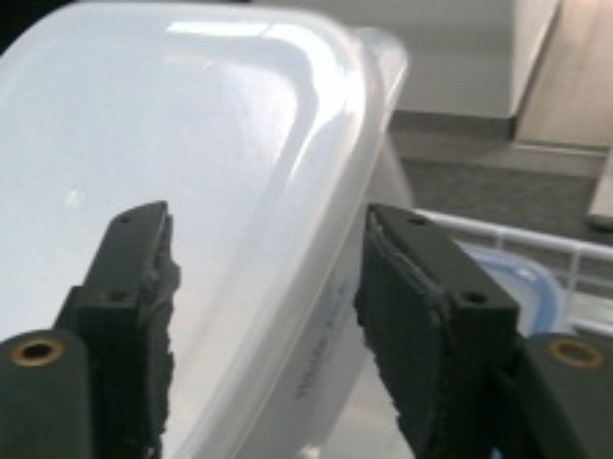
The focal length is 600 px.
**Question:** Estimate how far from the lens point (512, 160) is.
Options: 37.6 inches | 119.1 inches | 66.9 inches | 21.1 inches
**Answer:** 66.9 inches

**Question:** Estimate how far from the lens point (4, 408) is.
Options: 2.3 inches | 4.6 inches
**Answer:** 2.3 inches

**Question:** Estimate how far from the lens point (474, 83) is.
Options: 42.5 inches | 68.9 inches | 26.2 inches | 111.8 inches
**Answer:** 68.9 inches

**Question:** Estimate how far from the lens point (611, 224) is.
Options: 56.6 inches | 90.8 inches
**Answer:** 56.6 inches

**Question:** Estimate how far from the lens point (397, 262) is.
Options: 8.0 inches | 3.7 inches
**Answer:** 3.7 inches

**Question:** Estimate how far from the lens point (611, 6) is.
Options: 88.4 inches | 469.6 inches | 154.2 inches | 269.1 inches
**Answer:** 88.4 inches

